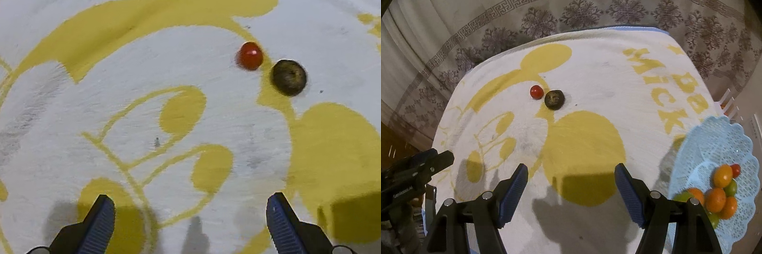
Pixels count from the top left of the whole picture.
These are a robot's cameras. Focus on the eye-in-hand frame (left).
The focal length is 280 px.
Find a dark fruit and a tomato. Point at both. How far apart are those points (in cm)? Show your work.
Dark fruit: at (289, 77), depth ≈ 27.4 cm
Tomato: at (249, 56), depth ≈ 28.1 cm
Offset in the image plane ≈ 4.7 cm
Depth offset = 28.1 - 27.4 = 0.7 cm
Total distance = sqrt(offset in the image plane^2 + depth offset^2) = sqrt(4.7^2 + 0.7^2) = 4.8 cm
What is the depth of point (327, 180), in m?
0.25
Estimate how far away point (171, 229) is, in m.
0.22
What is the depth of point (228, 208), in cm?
23.4
